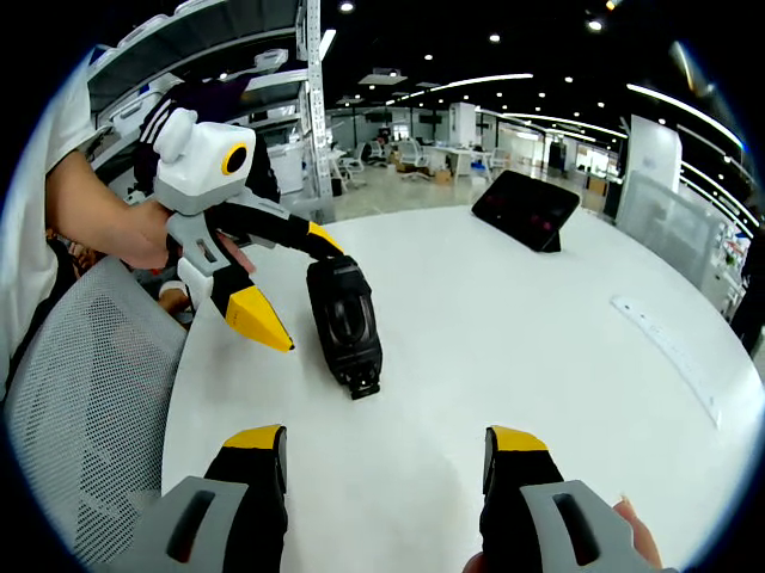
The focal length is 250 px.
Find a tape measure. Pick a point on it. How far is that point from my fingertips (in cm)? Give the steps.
Where the fingertips would meet: pixel (393, 419), depth ~ 12.5 cm
Tape measure: pixel (344, 324), depth ~ 17.8 cm
Ahead = object depth - fingertip depth = 17.8 - 12.5 = 5.3 cm
Right of the fingertips ~ -3.3 cm
Down from the fingertips ~ -4.7 cm
Total distance = sqrt(ahead**2 + right**2 + down**2) = sqrt(5.3**2 + (-3.3)**2 + (-4.7)**2) = 7.8 cm
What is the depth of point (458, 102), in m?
4.097
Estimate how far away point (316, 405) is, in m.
0.189
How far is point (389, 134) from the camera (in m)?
4.831
